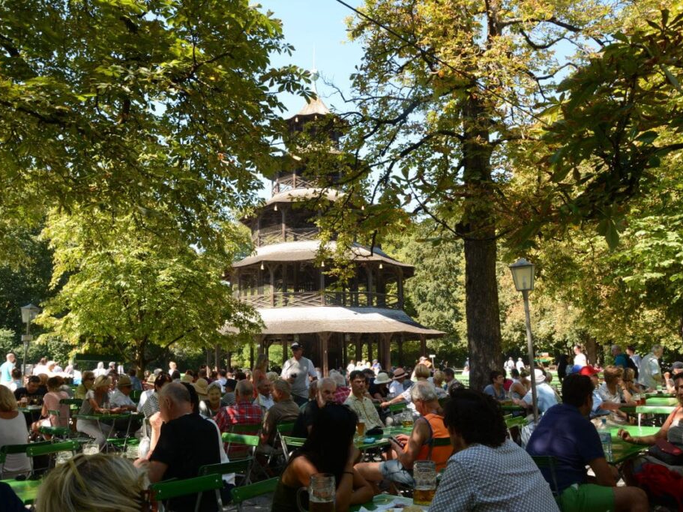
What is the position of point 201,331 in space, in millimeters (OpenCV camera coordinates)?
(-4778, 2580, 21886)

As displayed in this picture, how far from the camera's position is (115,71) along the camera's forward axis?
694 centimetres

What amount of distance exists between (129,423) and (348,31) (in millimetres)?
8897

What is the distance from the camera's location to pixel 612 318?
28580 mm

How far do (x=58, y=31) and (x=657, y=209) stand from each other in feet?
55.5

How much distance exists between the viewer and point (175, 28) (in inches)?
343

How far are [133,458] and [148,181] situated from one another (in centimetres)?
384

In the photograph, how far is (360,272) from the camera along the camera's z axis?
117 ft

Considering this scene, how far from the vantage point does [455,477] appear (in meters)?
3.19

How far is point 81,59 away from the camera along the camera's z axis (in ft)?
26.1

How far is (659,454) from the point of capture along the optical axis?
595 centimetres

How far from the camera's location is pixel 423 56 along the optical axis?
405 inches

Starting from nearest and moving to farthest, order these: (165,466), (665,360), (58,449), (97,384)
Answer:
(165,466) → (58,449) → (97,384) → (665,360)

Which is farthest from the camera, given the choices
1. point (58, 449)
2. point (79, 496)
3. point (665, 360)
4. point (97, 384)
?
point (665, 360)

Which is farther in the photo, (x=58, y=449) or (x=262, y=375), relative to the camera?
(x=262, y=375)

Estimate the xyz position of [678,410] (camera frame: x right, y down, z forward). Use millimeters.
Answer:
(3287, 1505, 6346)

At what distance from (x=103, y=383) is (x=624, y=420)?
26.8 ft

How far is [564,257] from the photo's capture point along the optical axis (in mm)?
15096

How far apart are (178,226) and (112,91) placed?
3295 millimetres

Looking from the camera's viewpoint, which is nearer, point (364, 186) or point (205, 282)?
point (364, 186)

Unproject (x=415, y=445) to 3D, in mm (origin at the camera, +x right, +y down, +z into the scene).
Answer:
(634, 1621, 5524)

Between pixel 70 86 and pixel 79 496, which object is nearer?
pixel 79 496

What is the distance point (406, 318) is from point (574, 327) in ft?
53.6
